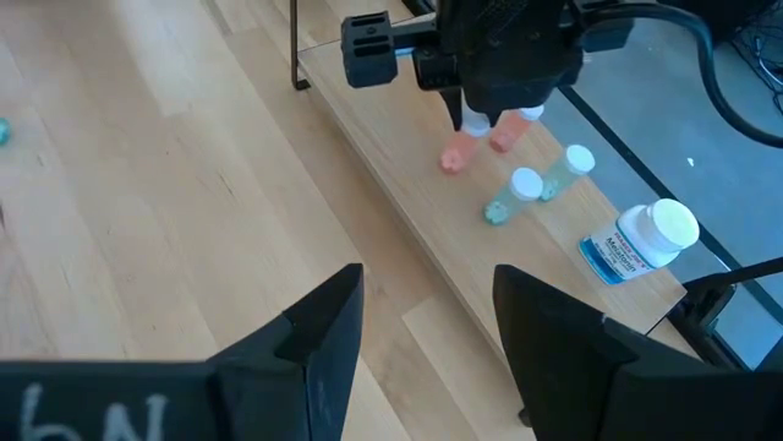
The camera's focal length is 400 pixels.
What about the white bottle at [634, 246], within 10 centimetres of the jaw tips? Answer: no
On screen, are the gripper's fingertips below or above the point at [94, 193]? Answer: The gripper's fingertips appear below the point at [94, 193] in the picture.
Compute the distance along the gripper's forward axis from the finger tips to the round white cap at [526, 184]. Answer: 20.3 centimetres.
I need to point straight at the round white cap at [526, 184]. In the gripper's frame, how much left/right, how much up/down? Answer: It's 9.4 centimetres to the right and 2.8 centimetres down.
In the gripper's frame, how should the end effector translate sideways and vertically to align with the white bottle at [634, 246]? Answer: Aligning the claw with the white bottle at [634, 246] in the gripper's own frame takes 18.1 centimetres to the right and 7.5 centimetres down.
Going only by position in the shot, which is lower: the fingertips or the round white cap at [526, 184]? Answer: In the shot, the fingertips appear lower than the round white cap at [526, 184].
